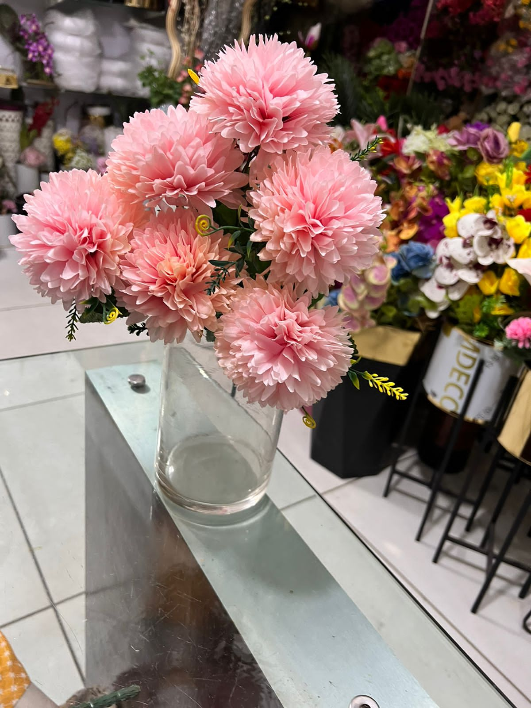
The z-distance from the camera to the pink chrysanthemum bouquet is 564mm.
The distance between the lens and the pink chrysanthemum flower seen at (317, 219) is 508mm.
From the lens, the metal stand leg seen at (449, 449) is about 1124mm away.
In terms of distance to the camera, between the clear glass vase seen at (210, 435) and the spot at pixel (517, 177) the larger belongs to the spot at pixel (517, 177).
